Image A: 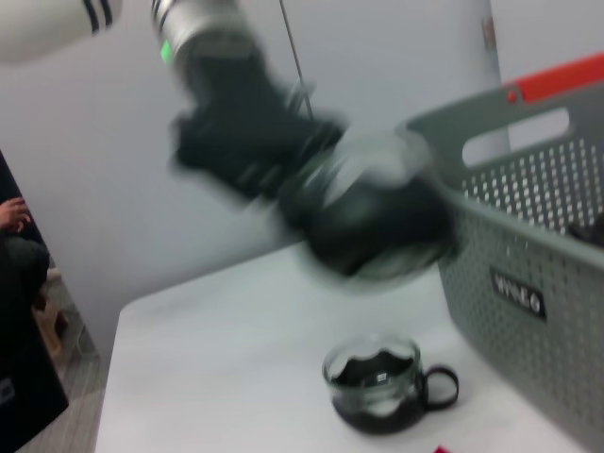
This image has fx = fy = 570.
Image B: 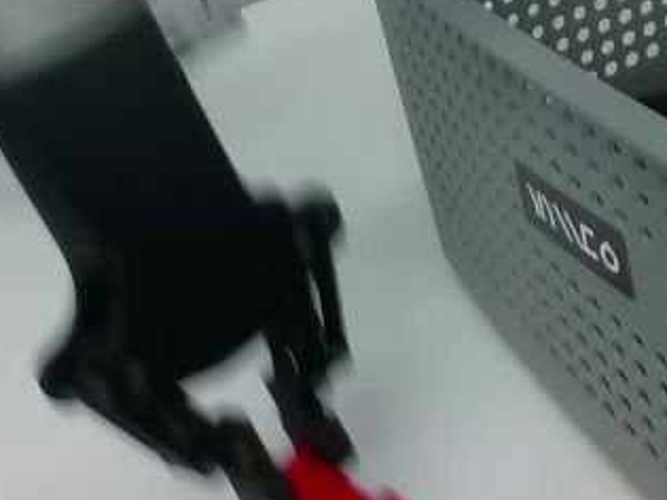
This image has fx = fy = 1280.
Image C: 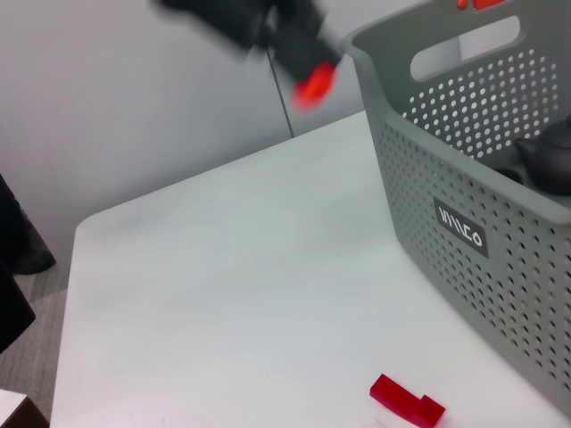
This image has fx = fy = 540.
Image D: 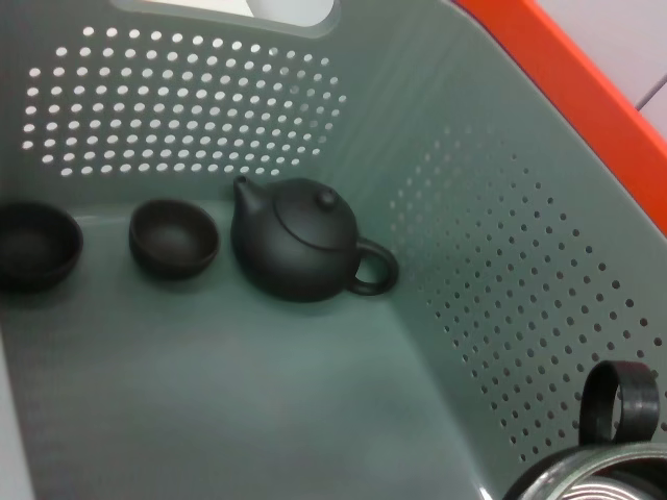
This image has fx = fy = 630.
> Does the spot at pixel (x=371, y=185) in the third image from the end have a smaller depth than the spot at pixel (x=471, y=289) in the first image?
no
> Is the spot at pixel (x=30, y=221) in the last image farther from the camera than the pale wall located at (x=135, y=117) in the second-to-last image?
no
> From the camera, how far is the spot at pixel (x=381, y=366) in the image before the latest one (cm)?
40.0 cm
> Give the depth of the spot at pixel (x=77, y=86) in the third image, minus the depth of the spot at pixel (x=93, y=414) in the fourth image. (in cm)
40.5 cm
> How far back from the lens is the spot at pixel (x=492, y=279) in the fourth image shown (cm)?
34.7 cm
